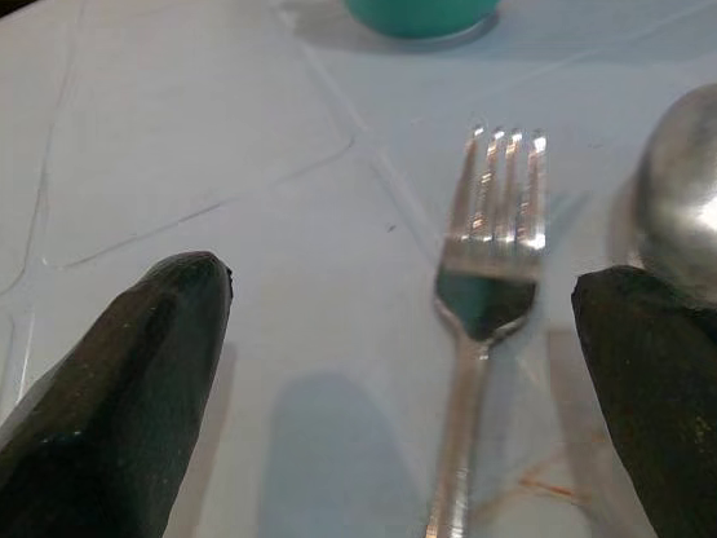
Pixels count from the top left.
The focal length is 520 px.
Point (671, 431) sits 7.2 cm from the camera.
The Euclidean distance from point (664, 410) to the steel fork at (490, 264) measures 5.3 cm.
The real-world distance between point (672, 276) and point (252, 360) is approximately 9.0 cm.
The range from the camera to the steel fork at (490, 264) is 12.1 cm.
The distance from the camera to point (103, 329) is 7.0 cm.
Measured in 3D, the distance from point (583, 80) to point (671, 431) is 13.5 cm.
